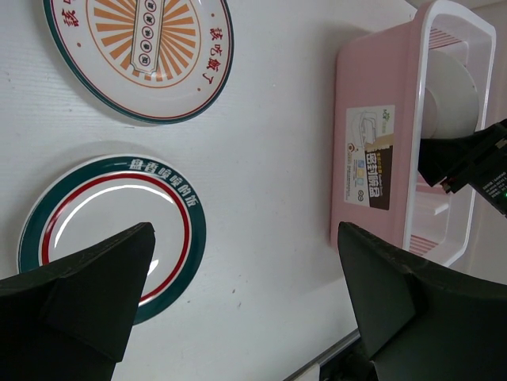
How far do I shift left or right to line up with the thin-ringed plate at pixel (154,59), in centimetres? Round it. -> left by 9
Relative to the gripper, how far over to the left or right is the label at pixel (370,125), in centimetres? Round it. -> right by 18
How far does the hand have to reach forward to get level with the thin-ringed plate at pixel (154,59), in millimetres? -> 215
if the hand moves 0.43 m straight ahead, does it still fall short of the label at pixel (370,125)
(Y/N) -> N
